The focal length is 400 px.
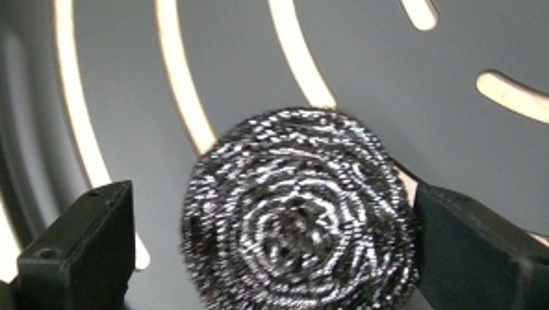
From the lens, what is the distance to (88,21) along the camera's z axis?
14.4cm

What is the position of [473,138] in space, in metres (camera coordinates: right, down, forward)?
(0.060, -0.005, 0.129)

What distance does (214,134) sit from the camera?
13.6 cm

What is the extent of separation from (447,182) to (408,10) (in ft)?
0.183

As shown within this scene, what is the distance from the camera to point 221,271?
0.081m

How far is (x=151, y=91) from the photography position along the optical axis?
5.49 inches

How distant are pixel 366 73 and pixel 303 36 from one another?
0.079 ft

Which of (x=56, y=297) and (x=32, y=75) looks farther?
(x=32, y=75)

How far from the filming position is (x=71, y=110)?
0.141 m

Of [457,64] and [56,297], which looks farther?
[457,64]

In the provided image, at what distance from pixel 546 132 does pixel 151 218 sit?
0.125 m

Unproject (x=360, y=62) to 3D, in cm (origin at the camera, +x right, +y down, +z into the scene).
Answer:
(2.7, -3.0, 13.5)

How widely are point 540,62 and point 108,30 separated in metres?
0.141

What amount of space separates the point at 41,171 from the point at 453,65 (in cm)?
14.4

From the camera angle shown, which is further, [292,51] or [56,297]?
[292,51]

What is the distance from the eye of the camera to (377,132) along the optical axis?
5.19 inches

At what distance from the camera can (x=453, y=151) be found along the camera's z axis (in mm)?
129

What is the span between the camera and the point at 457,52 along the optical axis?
0.435ft

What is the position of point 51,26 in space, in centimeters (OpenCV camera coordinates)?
(-8.4, -4.8, 14.5)

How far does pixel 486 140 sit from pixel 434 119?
16mm

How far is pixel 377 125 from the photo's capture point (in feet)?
0.434
